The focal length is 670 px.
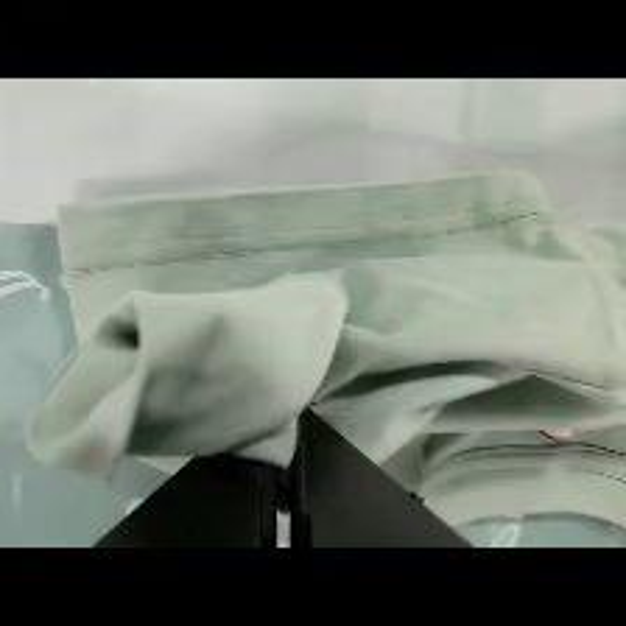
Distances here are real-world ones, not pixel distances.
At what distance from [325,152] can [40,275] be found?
0.100 metres

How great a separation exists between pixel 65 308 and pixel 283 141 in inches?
3.44

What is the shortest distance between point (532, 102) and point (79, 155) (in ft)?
0.548

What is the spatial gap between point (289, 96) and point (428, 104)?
5.3 cm

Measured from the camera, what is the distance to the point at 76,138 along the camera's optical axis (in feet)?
0.644

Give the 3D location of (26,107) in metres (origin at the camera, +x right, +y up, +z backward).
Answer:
(-0.075, 0.062, -0.191)

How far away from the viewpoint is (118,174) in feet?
0.662

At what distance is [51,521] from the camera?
0.676 ft

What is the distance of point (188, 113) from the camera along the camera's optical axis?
207 millimetres

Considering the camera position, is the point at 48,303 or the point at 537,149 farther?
the point at 537,149

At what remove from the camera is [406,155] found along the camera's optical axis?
23.6 centimetres

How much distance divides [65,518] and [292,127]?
0.144 meters

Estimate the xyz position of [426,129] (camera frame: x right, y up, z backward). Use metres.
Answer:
(0.048, 0.069, -0.238)

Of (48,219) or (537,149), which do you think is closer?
(48,219)

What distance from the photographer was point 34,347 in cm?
19.6

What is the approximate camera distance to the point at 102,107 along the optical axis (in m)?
0.198

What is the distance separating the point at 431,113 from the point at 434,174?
0.85 inches

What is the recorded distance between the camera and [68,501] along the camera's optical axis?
0.680 feet

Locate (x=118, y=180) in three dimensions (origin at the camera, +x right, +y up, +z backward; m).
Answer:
(-0.052, 0.043, -0.202)

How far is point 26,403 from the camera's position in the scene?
19.8cm
